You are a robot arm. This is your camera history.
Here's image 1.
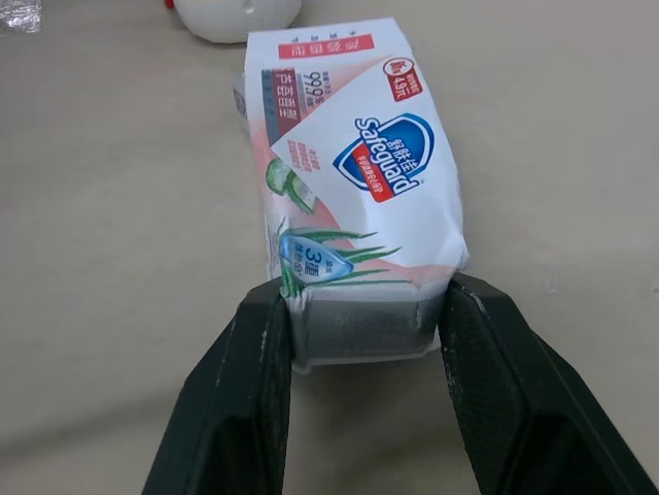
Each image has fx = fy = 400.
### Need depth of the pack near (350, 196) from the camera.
3.8 in

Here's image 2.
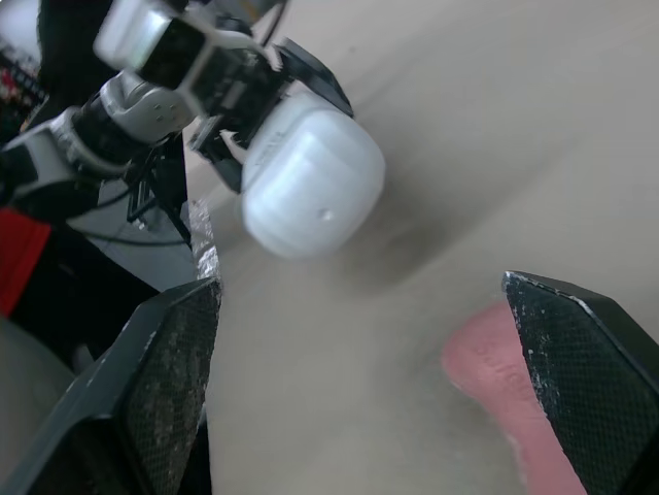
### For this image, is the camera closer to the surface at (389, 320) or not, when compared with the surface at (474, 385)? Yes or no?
No

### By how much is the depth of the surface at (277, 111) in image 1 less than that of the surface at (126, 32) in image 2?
3.1 in

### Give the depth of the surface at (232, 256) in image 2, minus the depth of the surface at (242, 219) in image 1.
8.0 in

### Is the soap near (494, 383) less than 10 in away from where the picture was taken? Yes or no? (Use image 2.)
Yes

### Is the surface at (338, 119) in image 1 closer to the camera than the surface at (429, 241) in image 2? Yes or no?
Yes

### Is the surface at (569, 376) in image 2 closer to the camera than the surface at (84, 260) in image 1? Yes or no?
Yes

